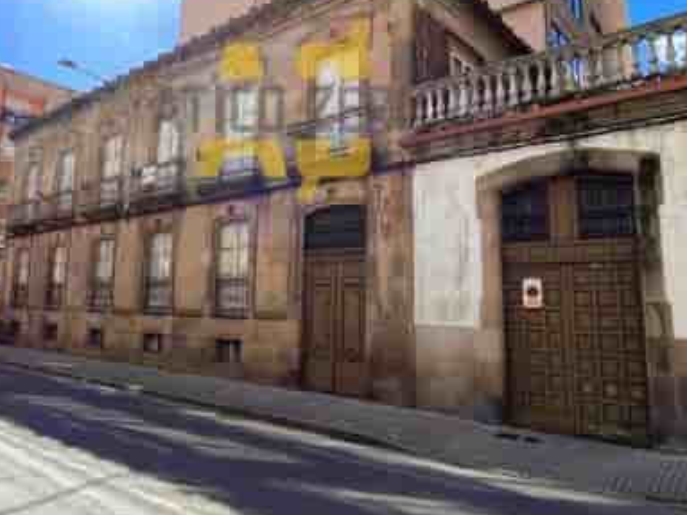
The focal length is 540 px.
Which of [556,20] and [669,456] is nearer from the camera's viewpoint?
[669,456]

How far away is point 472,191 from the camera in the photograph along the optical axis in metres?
9.75

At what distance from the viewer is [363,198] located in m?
11.0

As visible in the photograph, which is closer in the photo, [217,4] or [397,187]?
[397,187]

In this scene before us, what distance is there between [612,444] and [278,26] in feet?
35.8

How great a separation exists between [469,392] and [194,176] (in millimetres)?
8878

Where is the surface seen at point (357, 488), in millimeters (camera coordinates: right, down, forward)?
(107, 2310, 5626)

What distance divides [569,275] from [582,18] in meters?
19.4

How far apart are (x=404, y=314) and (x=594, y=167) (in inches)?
155

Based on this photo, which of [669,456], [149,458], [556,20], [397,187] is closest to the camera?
[149,458]

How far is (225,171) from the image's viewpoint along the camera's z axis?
13.5m

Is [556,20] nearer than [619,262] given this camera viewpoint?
No

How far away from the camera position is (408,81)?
35.3 feet

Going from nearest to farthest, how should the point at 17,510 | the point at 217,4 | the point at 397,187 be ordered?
1. the point at 17,510
2. the point at 397,187
3. the point at 217,4

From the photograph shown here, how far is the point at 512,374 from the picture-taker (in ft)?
30.3

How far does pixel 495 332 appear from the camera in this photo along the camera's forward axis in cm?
927

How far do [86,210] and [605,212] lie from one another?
1506cm

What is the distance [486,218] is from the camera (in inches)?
377

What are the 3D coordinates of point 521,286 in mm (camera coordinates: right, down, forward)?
(2858, 440, 9326)

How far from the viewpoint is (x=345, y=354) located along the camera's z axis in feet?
35.9

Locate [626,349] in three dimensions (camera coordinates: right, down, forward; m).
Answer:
(4.03, 1.29, 8.40)

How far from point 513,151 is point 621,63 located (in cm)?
198

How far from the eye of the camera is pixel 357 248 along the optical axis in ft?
36.5
